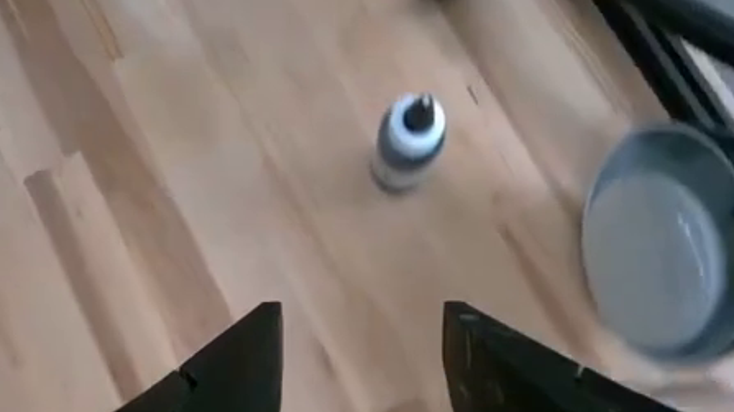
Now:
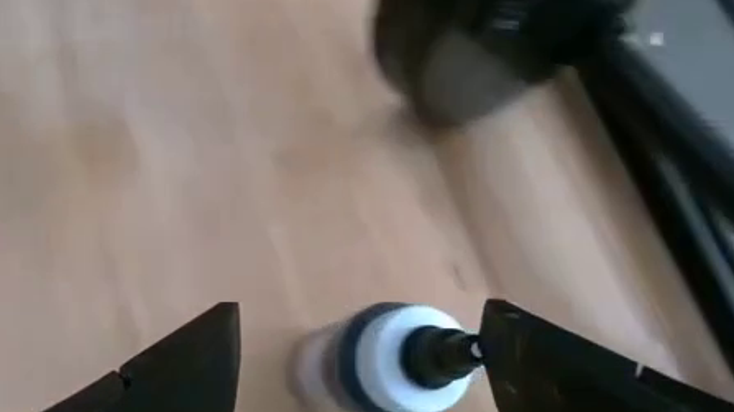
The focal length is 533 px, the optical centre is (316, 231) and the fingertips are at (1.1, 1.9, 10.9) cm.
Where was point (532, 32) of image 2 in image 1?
out of view
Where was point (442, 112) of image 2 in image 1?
out of view
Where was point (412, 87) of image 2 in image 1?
out of view
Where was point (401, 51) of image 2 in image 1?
out of view
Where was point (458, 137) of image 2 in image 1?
out of view
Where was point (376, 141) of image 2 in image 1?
[402, 17]
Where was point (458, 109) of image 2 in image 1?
out of view
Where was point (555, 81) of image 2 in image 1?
out of view
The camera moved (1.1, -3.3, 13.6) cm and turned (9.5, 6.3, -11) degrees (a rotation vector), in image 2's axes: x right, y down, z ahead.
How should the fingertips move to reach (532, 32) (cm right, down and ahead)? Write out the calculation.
In image 1: out of view, so can't triangulate
Depth ≈ 19.8 cm
Right of the camera = (x - centre x) · depth / focal length = (532 - 316) · 19.8 / 533 = 8.0 cm
Down from the camera = (y - centre y) · depth / focal length = (32 - 231) · 19.8 / 533 = -7.4 cm
Offset = (right, down, depth) - fingertips = (8.0, -7.4, 19.8) - (1.1, 1.9, 10.9) = (6.9, -9.3, 8.9) cm
Between the fingers? no
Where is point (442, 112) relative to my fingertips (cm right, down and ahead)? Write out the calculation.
In image 1: out of view, so can't triangulate
Depth ≈ 23.8 cm
Right of the camera = (x - centre x) · depth / focal length = (442 - 316) · 23.8 / 533 = 5.6 cm
Down from the camera = (y - centre y) · depth / focal length = (112 - 231) · 23.8 / 533 = -5.3 cm
Offset = (right, down, depth) - fingertips = (5.6, -5.3, 23.8) - (1.1, 1.9, 10.9) = (4.5, -7.2, 12.9) cm
Between the fingers? no
